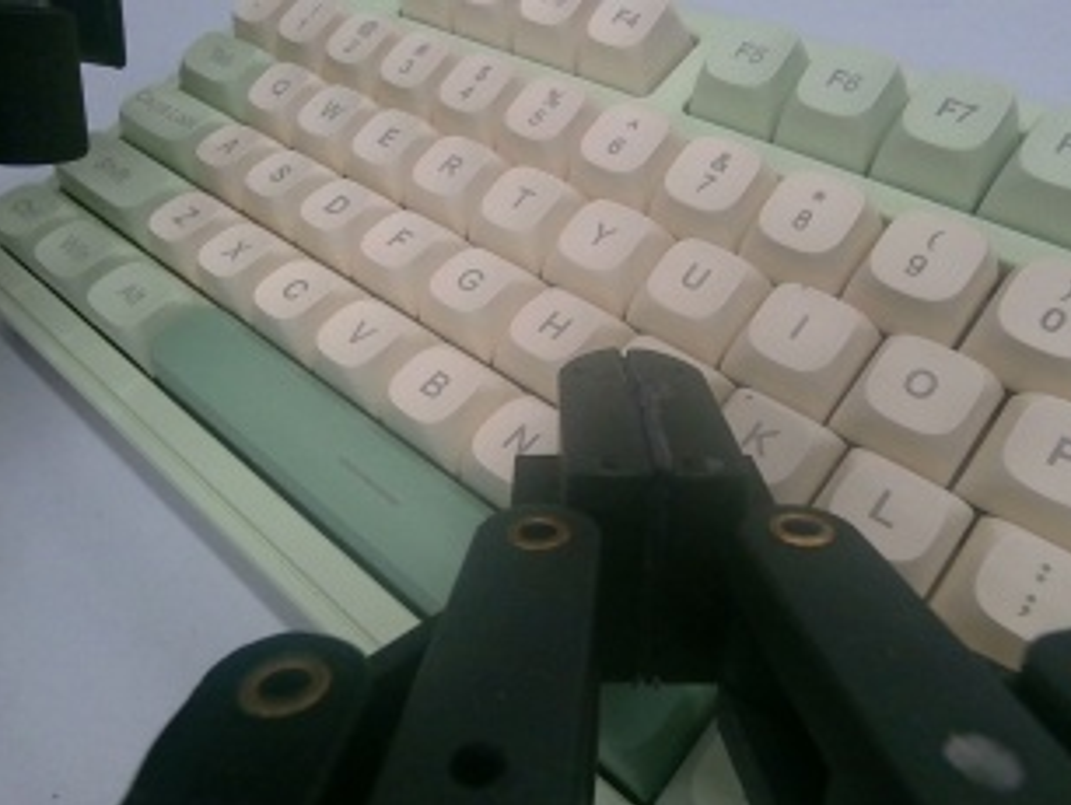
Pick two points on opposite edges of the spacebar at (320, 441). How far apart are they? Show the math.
Actual size ~ 1.8 cm
Edge pixels: (282, 493), (349, 403)
Size in the image = sqrt((349 - 282)**2 + (493 - 403)**2) = 112 px
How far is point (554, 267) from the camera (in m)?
0.131
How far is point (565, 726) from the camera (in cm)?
5.1
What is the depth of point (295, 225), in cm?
14.9
